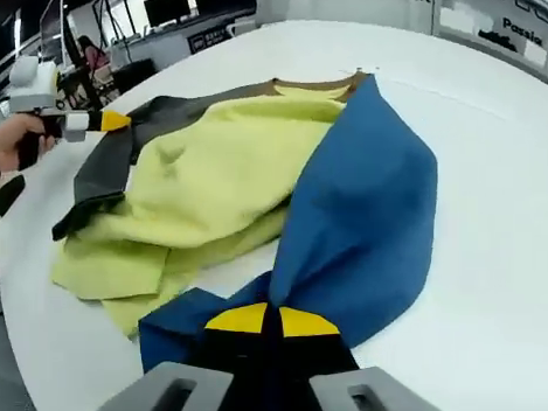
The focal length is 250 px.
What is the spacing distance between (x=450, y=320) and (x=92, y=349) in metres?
0.231

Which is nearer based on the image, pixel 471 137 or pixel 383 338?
pixel 383 338

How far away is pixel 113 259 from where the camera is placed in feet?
0.496

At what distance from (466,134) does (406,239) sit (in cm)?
19.0

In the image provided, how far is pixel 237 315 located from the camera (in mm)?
94

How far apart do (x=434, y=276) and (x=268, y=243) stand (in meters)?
0.111

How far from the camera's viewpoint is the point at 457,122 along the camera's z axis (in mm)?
226

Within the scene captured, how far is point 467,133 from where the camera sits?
210 millimetres

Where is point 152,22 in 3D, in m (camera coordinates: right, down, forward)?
(-1.285, -1.926, 1.832)

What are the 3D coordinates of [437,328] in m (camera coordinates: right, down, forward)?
(0.094, 0.072, 0.105)

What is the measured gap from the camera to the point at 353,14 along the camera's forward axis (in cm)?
74.1

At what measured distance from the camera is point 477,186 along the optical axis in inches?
6.40

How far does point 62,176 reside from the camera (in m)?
0.266

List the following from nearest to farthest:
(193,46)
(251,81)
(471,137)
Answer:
1. (471,137)
2. (251,81)
3. (193,46)

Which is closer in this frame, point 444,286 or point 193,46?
point 444,286

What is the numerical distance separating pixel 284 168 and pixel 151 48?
240.2cm

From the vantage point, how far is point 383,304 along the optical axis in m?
0.114

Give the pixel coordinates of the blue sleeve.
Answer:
(352, 217)
